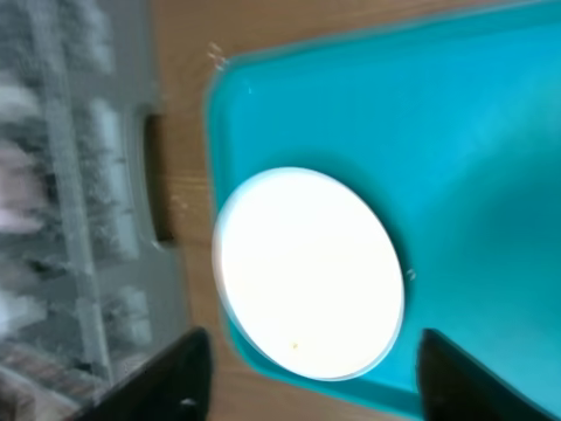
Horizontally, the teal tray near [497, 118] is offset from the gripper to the right.
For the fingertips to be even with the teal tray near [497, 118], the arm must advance 18.6 cm.
